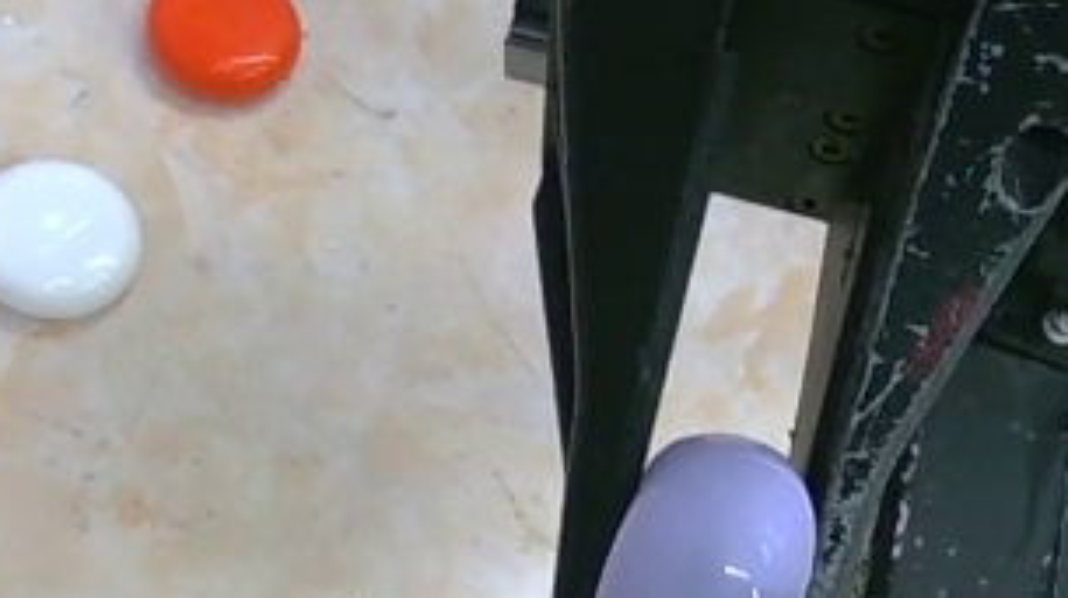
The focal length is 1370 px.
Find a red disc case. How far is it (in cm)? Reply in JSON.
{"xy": [225, 26], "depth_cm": 43.9}
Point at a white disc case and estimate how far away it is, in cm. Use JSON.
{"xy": [54, 236], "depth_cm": 39.8}
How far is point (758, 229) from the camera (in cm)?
50.0
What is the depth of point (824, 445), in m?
0.164
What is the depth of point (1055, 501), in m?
0.495
